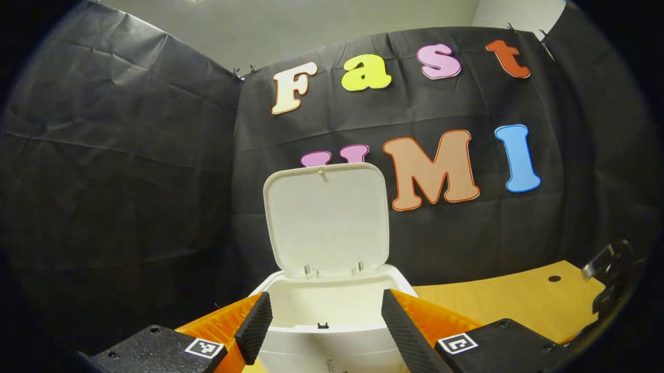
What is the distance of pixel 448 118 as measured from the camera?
2.411 ft

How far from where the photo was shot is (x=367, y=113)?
0.865 metres

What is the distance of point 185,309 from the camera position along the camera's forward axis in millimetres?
639

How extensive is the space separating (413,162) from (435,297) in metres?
0.554

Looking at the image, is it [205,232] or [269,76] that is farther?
[269,76]

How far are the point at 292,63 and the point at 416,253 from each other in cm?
120.1

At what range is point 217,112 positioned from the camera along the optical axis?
0.961 meters

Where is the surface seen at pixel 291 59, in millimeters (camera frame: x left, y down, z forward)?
(216, -791, 1023)

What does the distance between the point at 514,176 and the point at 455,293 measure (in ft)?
1.713

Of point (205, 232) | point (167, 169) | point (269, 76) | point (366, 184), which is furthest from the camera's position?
point (269, 76)

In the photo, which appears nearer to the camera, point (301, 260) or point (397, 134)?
point (301, 260)

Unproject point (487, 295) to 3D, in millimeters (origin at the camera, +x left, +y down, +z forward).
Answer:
(-492, 390, 493)

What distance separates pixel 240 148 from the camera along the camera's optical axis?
1.114 metres

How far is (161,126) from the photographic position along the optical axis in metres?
0.632

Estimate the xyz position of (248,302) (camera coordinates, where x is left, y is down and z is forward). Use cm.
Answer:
(5.3, 8.5, 11.8)

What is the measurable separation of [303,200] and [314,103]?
30.24 inches

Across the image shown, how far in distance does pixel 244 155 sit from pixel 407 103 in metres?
0.842

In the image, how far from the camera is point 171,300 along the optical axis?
59.2cm

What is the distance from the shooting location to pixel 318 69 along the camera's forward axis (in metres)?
0.955

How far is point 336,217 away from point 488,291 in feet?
2.072

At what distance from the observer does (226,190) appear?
104.4 cm

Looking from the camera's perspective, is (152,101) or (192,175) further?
(192,175)

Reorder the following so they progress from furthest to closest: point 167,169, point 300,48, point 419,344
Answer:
point 300,48 → point 167,169 → point 419,344
